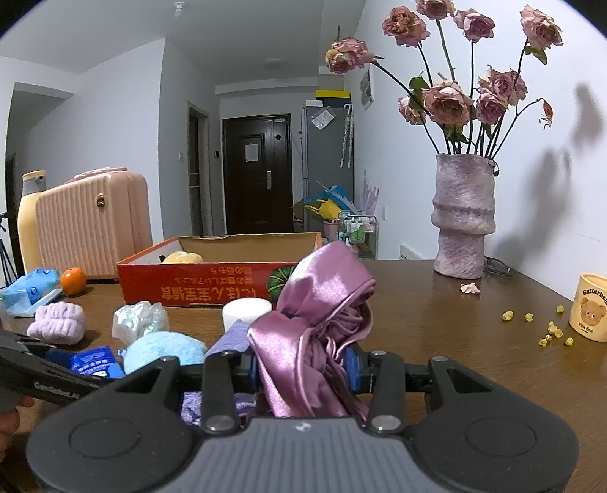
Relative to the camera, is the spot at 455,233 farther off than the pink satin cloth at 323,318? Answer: yes
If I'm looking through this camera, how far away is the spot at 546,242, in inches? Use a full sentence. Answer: The distance between the lens and the spot at 546,242 is 17.1in.
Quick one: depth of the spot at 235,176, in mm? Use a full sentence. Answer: The camera sees the spot at 235,176 at a depth of 4494mm.
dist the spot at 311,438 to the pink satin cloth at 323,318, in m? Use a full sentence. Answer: As the crow flies, the spot at 311,438 to the pink satin cloth at 323,318 is 0.068m.
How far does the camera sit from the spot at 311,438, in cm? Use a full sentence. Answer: The distance from the camera to the spot at 311,438 is 5.1cm.
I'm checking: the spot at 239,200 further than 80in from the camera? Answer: yes
